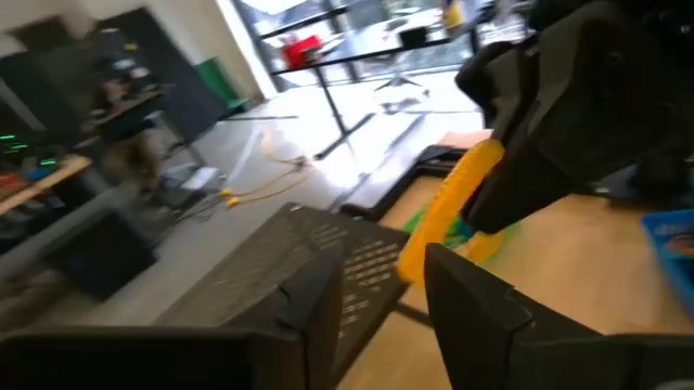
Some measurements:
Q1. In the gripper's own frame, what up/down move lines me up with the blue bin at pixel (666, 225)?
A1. 3.9 inches down

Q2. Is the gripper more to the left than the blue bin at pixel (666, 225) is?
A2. yes

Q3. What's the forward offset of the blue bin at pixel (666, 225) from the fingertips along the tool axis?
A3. 9.6 inches

